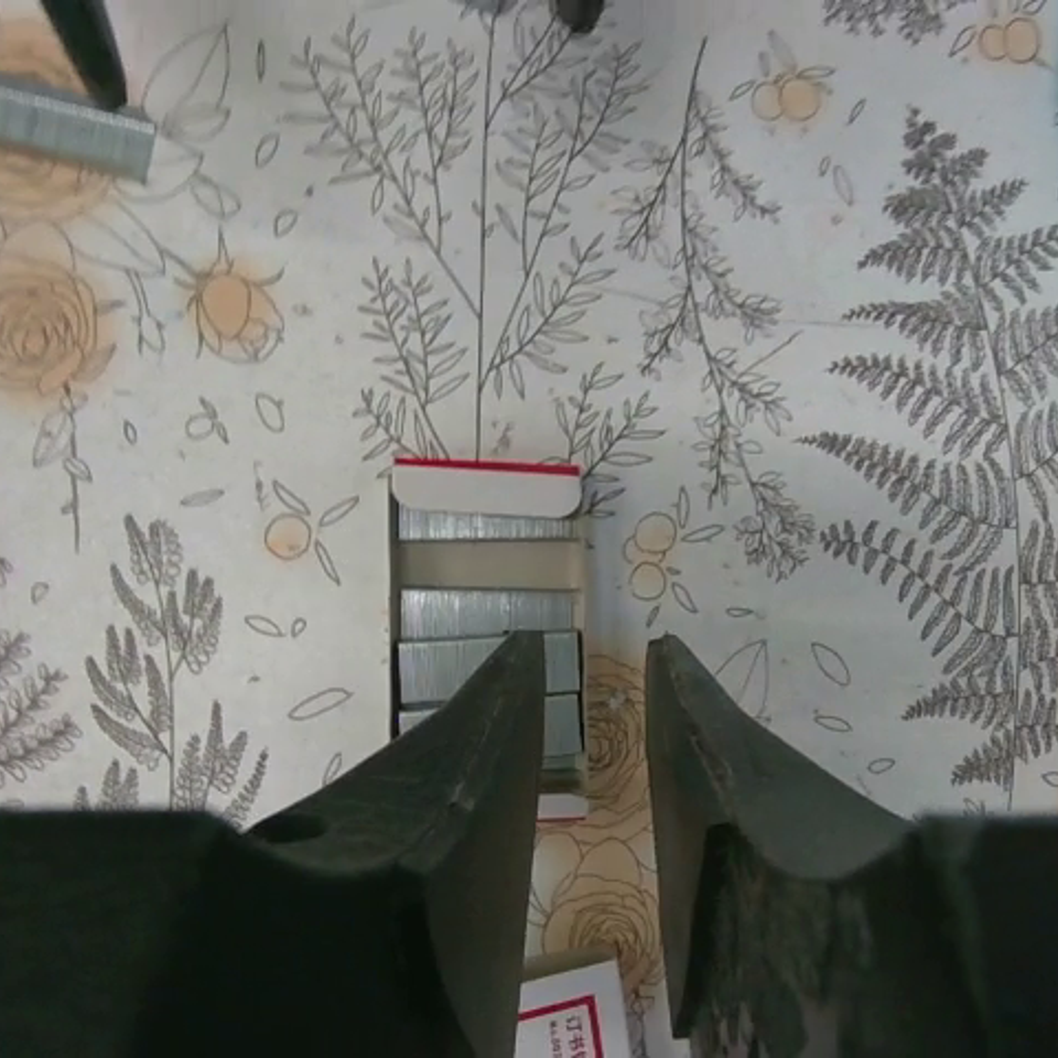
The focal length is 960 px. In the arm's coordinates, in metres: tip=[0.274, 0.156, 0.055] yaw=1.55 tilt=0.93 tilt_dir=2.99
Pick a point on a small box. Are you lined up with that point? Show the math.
Small box: at (571, 1003)
Spot straight below the gripper: (549, 636)
Error right in the image ≈ 0.004 m
Error up in the image ≈ -0.073 m
Image right, in the arm's axes = (cos(yaw), sin(yaw)) = (cos(1.55), sin(1.55)) = (0.021, 1.000)
Image up, in the arm's axes = (-sin(yaw), cos(yaw)) = (-1.000, 0.021)
Move = error right * image right + error up * image up = 0.004 * (0.021, 1.000) + (-0.073) * (-1.000, 0.021) = (0.073, 0.002) m
Goal = tip + move = (0.274, 0.156) + (0.073, 0.002) = (0.347, 0.158) m
Distance to move = sqrt(0.073^2 + 0.002^2) = 0.073 m
Lined up (within 0.02 m)? 0.073 >= 0.02, so no
